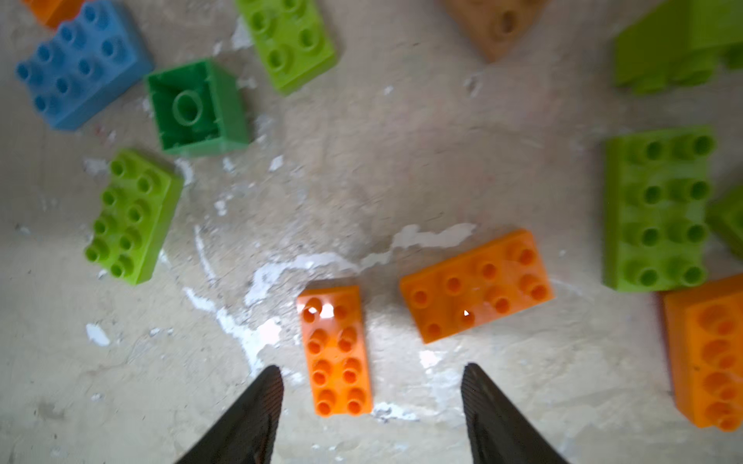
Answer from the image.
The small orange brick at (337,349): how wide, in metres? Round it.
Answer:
Looks like 0.03 metres.
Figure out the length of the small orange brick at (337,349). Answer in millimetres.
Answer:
Looks like 64 millimetres.
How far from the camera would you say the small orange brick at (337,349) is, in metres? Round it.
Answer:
Its depth is about 0.13 metres.
